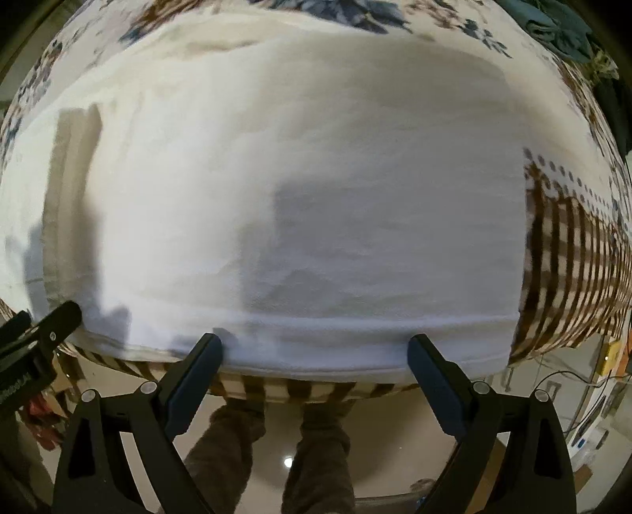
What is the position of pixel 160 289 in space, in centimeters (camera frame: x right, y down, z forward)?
(-8.5, 1.1, 11.8)

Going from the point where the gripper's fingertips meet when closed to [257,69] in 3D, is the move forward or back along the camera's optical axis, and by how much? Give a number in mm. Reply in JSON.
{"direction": "back", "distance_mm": 29}

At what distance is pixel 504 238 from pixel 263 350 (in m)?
0.15

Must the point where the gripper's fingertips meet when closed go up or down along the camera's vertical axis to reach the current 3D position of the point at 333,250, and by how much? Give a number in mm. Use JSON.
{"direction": "up", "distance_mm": 45}

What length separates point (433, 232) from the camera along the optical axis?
4.36 inches

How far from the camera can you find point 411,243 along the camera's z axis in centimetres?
11.2

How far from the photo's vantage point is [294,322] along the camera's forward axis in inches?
4.55

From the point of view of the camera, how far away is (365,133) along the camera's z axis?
10.7cm

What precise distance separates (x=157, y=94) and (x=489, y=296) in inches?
9.48

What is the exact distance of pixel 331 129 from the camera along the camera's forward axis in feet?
0.35

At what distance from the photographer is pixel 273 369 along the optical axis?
0.374 ft

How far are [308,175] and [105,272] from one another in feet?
0.47

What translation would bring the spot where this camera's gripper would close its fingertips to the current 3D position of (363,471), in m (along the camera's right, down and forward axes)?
(0.142, 0.545, 0.388)

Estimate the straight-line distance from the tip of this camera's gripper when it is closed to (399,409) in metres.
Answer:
0.54

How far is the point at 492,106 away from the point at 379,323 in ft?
0.51

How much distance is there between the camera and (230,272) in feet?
0.38

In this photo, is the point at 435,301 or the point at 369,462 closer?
the point at 435,301

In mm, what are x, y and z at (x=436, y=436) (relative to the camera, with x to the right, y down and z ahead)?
(350, 478, 515)

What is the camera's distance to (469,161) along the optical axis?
106mm

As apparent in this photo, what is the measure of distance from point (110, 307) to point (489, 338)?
24.1cm

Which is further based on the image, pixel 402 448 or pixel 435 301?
pixel 402 448

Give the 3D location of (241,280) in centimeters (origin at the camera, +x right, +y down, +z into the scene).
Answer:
(-3.5, 0.6, 11.6)

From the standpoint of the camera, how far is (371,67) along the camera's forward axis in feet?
0.33

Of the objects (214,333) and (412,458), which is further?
(412,458)

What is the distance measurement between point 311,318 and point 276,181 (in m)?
0.07
